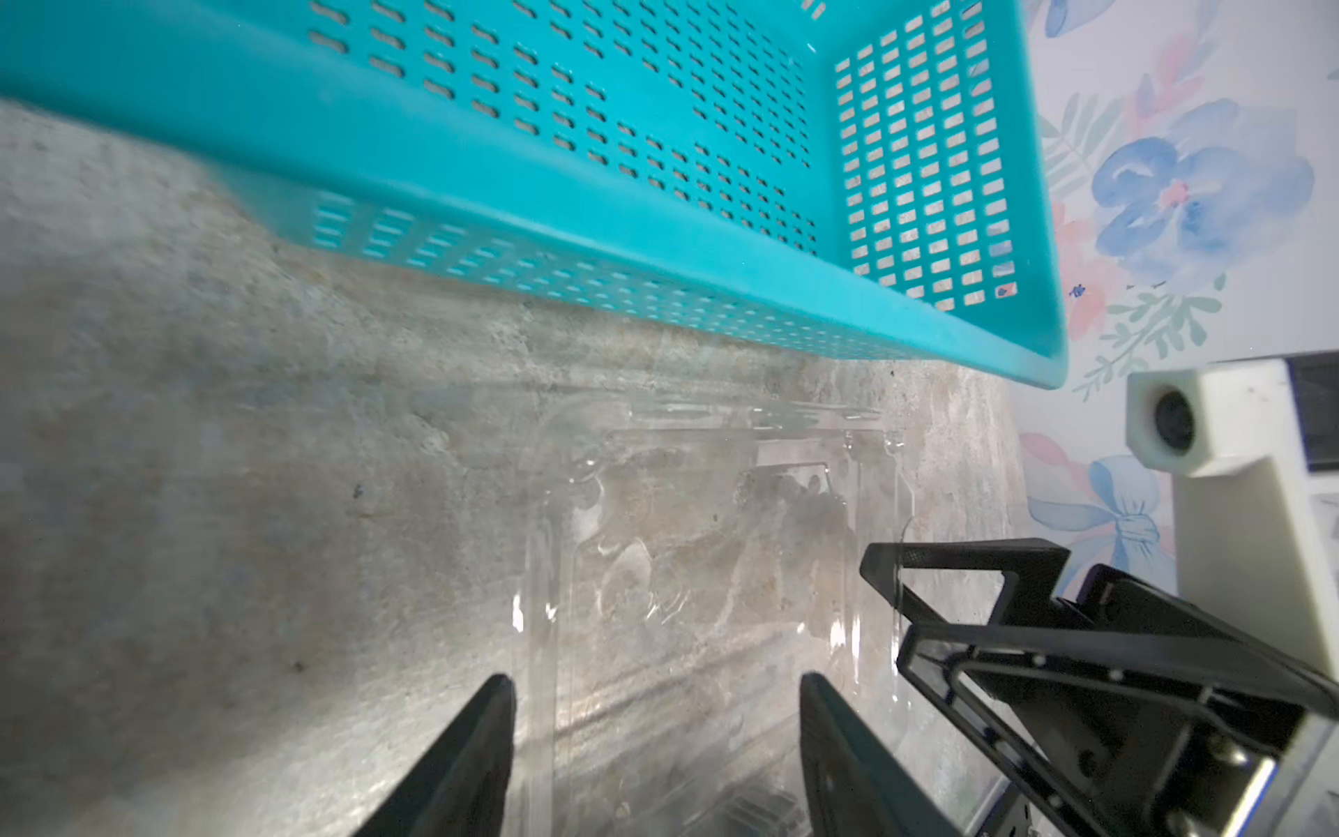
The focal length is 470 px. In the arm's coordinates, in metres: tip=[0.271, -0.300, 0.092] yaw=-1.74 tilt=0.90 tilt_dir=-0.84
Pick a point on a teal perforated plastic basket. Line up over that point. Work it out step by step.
Teal perforated plastic basket: pixel (755, 169)
Going straight down, the gripper lands at: (514, 626)
Gap right in the picture ≈ 0.119 m
Gap up in the picture ≈ 0.210 m
Picture right, in the arm's axes = (cos(yaw), sin(yaw)) = (cos(-1.74), sin(-1.74)) = (-0.168, -0.986)
Picture up, in the arm's axes = (-sin(yaw), cos(yaw)) = (0.986, -0.168)
Move = gap right × picture right + gap up × picture up = 0.119 × (-0.168, -0.986) + 0.210 × (0.986, -0.168) = (0.187, -0.153) m
New position = tip + move = (0.271, -0.300) + (0.187, -0.153) = (0.458, -0.453) m
Length of the move = √(0.187² + (-0.153)²) = 0.242 m
Lined up already (within 0.02 m)? 0.242 ≥ 0.02, so no
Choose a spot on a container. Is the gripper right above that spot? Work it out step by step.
Container: pixel (708, 515)
Going straight down, the gripper lands at: (514, 626)
Gap right in the picture ≈ 0.088 m
Gap up in the picture ≈ 0.034 m
Picture right, in the arm's axes = (cos(yaw), sin(yaw)) = (cos(-1.74), sin(-1.74)) = (-0.168, -0.986)
Picture up, in the arm's axes = (-sin(yaw), cos(yaw)) = (0.986, -0.168)
Move = gap right × picture right + gap up × picture up = 0.088 × (-0.168, -0.986) + 0.034 × (0.986, -0.168) = (0.019, -0.092) m
New position = tip + move = (0.271, -0.300) + (0.019, -0.092) = (0.290, -0.392) m
Length of the move = √(0.019² + (-0.092)²) = 0.094 m
Lined up (within 0.02 m)? 0.094 ≥ 0.02, so no
